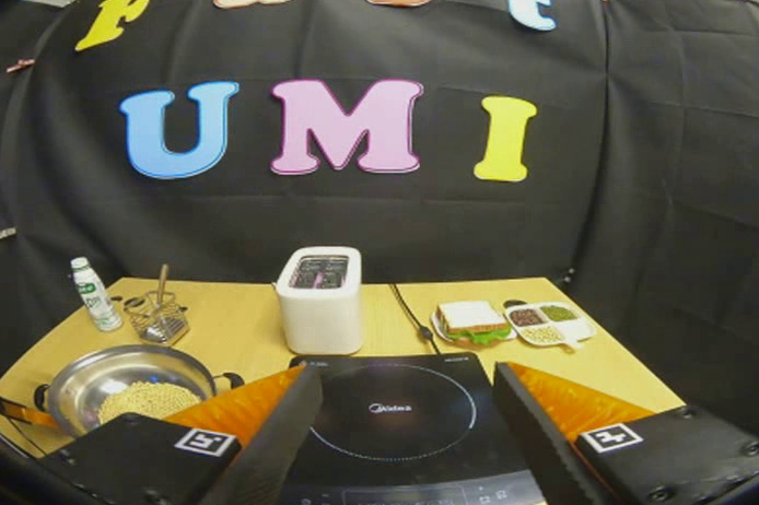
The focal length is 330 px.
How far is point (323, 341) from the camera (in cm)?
48.1
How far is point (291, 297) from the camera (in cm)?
44.1
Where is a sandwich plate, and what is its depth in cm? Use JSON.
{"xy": [475, 321], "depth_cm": 54.7}
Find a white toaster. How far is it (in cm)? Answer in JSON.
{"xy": [320, 301], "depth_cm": 44.5}
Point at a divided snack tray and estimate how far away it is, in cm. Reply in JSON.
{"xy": [551, 321], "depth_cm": 58.1}
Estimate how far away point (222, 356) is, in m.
0.484
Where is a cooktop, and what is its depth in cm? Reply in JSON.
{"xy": [392, 427], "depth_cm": 32.4}
